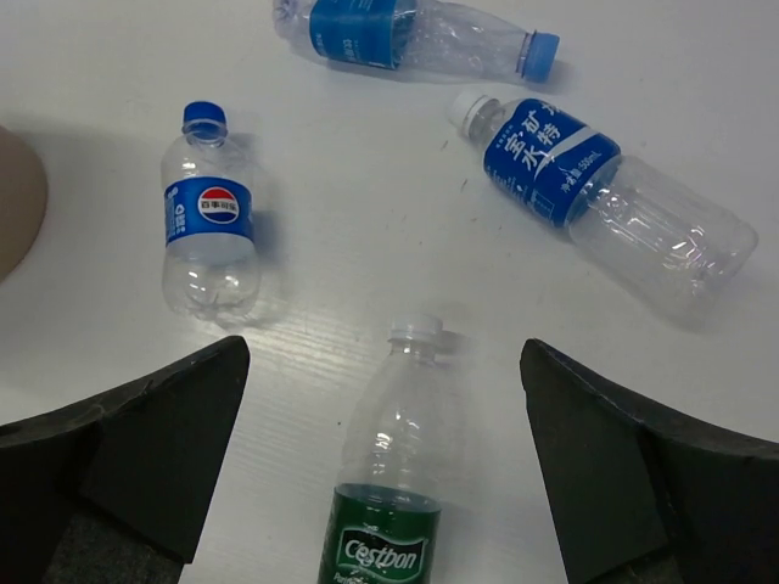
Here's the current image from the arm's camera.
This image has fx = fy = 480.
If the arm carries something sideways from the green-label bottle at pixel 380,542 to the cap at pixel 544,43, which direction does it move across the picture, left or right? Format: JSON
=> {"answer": "right"}
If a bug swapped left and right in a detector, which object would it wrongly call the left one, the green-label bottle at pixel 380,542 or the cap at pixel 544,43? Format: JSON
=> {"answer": "the cap"}
